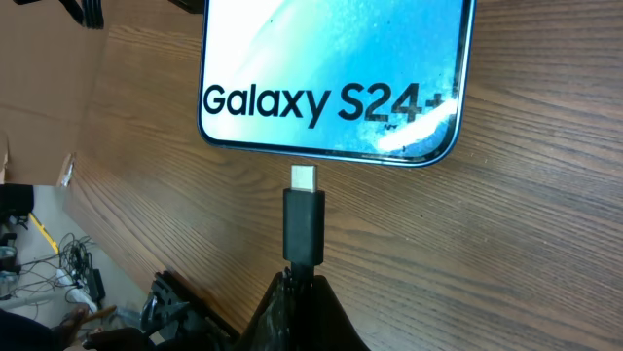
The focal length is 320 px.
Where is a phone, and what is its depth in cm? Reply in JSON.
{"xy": [334, 74], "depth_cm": 8.0}
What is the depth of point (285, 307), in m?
0.07
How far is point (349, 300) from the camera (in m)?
0.34
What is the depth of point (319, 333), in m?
0.06
